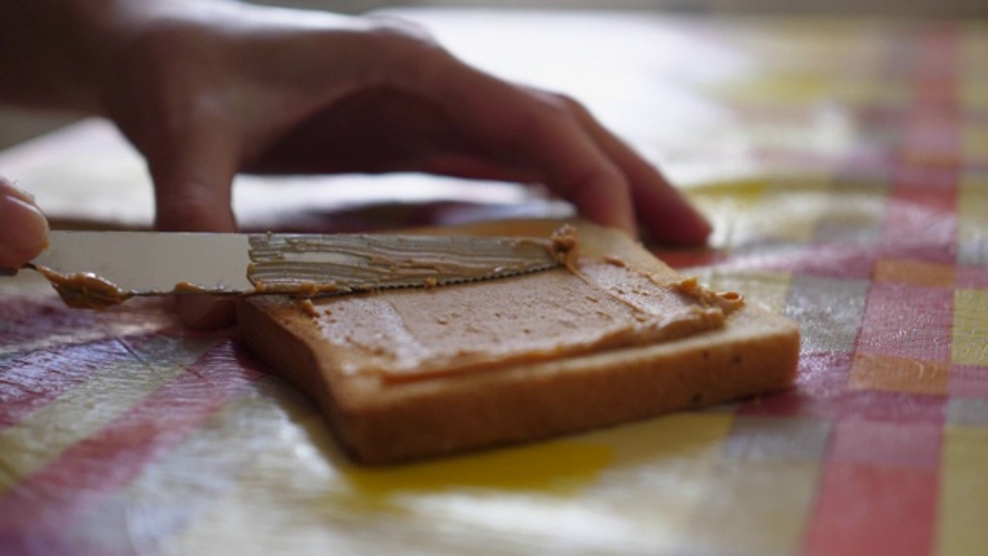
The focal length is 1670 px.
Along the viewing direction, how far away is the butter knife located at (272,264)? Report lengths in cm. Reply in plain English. The range from the camera to the butter knife located at (272,264) is 38.5 centimeters.
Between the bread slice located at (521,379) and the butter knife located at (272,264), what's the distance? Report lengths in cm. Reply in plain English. Taking depth into account, the bread slice located at (521,379) and the butter knife located at (272,264) are 7.5 centimeters apart.
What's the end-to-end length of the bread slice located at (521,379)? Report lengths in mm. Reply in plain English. The object referred to as the bread slice located at (521,379) is roughly 110 millimeters long.
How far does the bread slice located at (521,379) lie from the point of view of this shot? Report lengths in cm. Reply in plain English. The bread slice located at (521,379) sits 34.2 centimeters from the camera.
